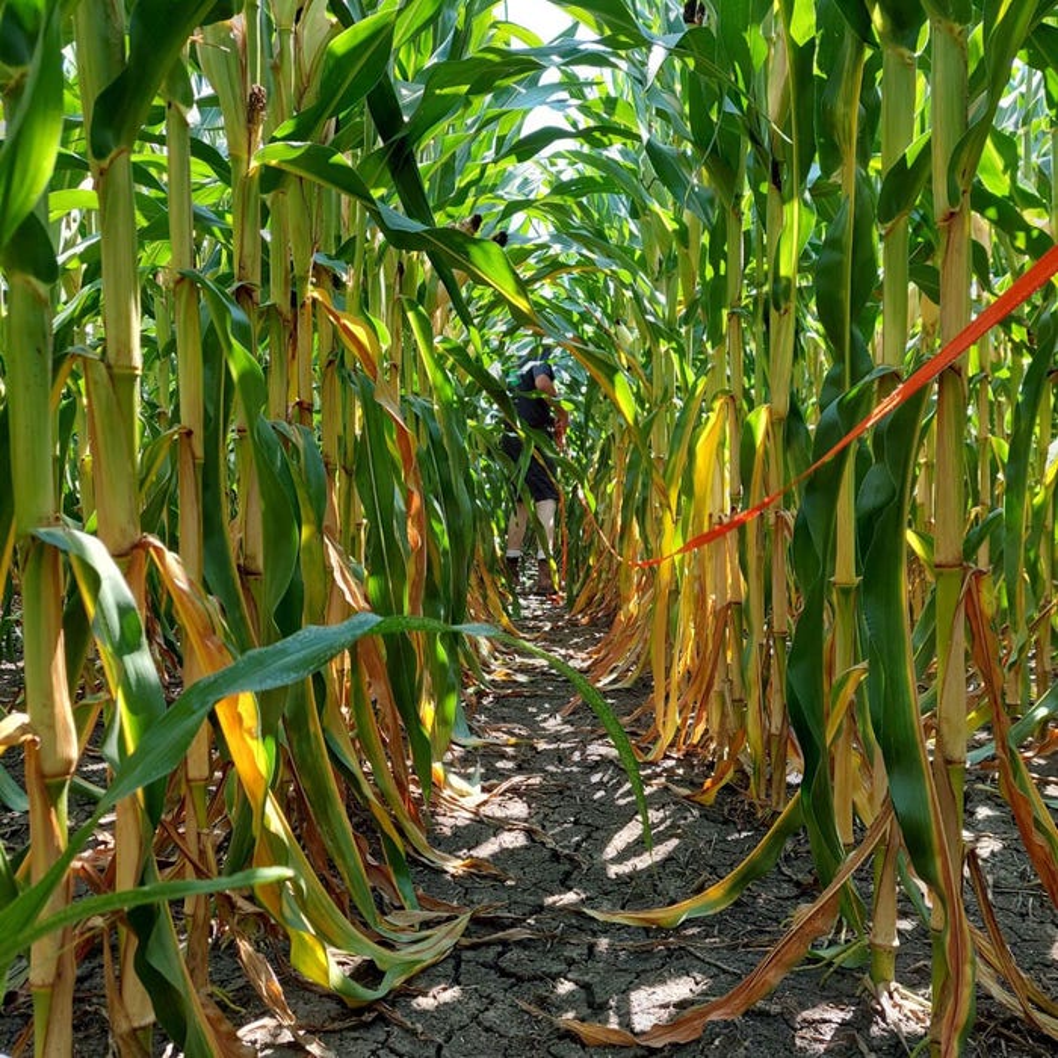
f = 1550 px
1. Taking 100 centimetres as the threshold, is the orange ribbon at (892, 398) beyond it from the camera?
yes
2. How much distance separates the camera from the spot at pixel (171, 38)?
~240 centimetres
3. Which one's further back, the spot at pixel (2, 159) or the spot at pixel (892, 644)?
the spot at pixel (892, 644)
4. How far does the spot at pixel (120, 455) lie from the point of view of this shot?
~252 centimetres
